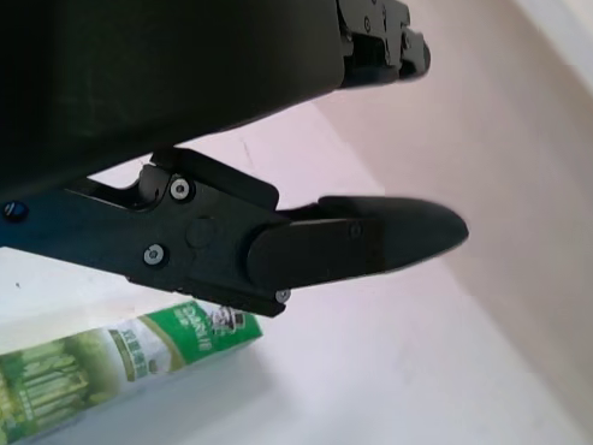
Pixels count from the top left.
Is pixel (28,365) or pixel (328,363) the nearer one?
=> pixel (28,365)
distance camera pixel (7,420)
In centimetres, please.
=> 19.0 centimeters
Please give distance of pixel (98,425) from pixel (135,369). In centimetres, please.
=> 2.8 centimeters
how far away is pixel (135,369) from the camera in this shot
In centimetres, please.
=> 23.9 centimeters
please estimate depth for pixel (399,405)
In centimetres, please.
=> 35.5 centimeters
Give me the range from the camera to pixel (98,425). In centimetres, please.
=> 22.9 centimeters
Tell me how far into the scene pixel (574,10) sits, measured from the camera. In centimetres, please.
=> 46.9 centimeters
